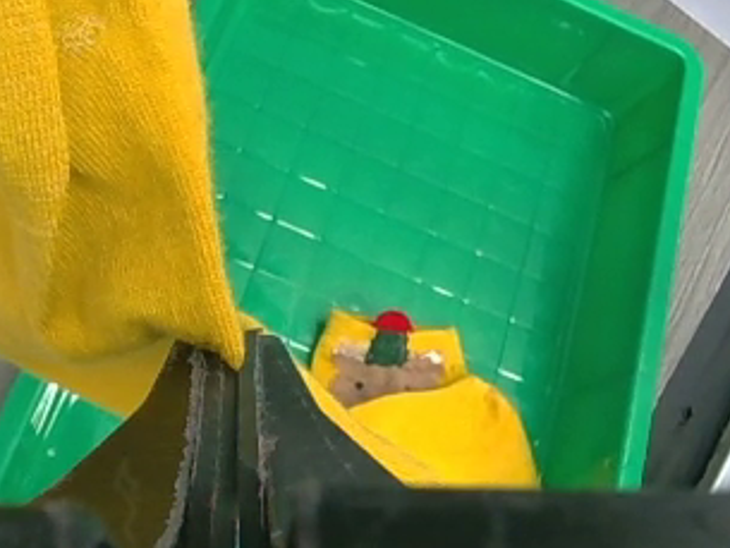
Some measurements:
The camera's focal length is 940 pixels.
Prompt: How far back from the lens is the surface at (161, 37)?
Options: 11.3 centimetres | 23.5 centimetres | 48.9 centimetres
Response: 11.3 centimetres

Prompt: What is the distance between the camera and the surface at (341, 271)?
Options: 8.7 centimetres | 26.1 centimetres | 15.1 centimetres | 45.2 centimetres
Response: 45.2 centimetres

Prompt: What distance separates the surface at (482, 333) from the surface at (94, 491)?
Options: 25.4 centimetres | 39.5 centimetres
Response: 39.5 centimetres

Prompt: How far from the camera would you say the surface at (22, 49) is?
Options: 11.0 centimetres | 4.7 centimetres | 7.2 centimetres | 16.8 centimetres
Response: 11.0 centimetres

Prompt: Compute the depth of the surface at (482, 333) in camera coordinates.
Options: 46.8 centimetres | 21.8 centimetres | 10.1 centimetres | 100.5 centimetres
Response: 46.8 centimetres

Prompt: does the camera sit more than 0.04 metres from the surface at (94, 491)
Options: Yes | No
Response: Yes

